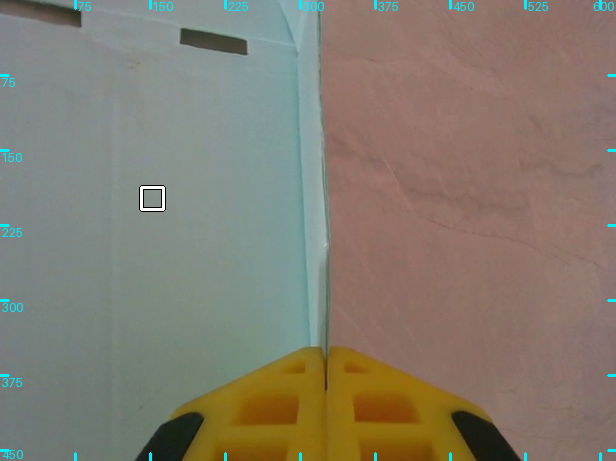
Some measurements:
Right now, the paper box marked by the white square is 6.7 cm from the gripper tips.
